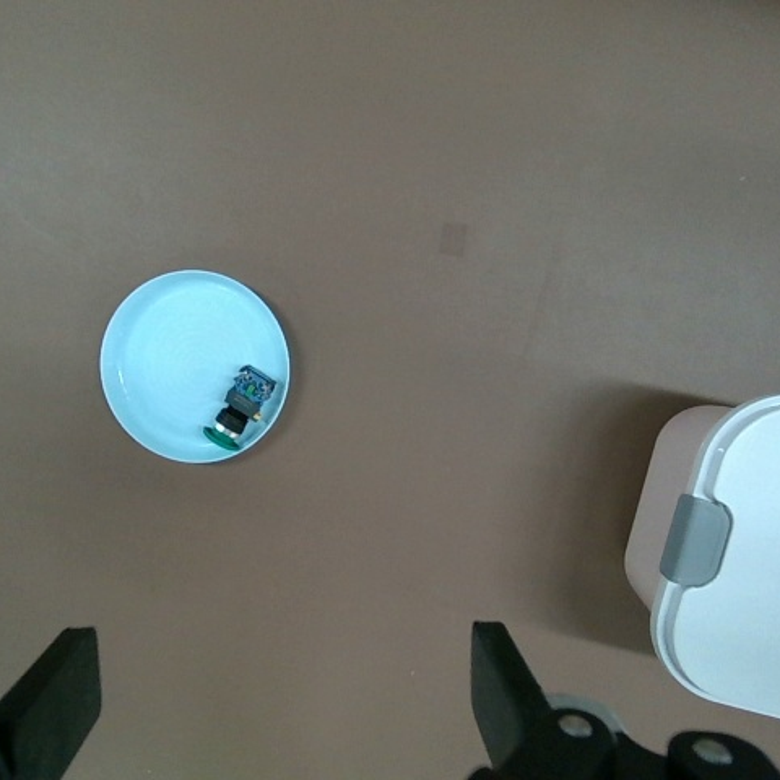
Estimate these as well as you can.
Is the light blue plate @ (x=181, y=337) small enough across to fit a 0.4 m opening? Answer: Yep.
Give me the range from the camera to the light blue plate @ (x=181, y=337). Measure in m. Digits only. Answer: 0.615
